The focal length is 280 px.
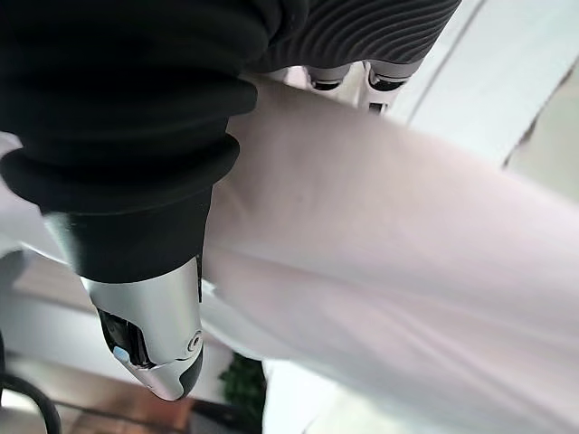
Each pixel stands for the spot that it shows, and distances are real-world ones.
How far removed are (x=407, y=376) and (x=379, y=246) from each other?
51 mm

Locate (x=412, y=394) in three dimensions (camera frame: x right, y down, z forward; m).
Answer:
(0.050, 0.060, 0.104)

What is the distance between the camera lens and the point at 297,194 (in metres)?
0.09

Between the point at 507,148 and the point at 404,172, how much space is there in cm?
48.4

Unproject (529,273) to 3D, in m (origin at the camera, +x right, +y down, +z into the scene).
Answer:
(0.078, 0.013, 0.088)

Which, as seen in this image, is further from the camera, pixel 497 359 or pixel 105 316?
pixel 497 359

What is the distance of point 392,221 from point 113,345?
9.0cm

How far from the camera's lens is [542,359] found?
9.6cm

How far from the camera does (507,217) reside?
3.48 inches

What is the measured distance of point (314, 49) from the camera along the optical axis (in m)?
0.07

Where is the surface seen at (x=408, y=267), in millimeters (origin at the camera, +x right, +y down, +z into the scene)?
(42, 12, 92)

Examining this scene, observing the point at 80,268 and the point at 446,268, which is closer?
the point at 80,268

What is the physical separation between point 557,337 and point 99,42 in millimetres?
144

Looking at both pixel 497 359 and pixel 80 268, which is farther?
pixel 497 359

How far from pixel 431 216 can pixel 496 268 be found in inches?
1.03

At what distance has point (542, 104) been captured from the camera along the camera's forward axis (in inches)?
16.00

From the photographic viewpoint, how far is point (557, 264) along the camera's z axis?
87 mm

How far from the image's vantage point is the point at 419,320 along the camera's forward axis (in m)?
0.10

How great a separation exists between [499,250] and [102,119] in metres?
0.11

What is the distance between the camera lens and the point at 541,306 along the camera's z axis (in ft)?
0.30

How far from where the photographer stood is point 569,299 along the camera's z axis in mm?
88
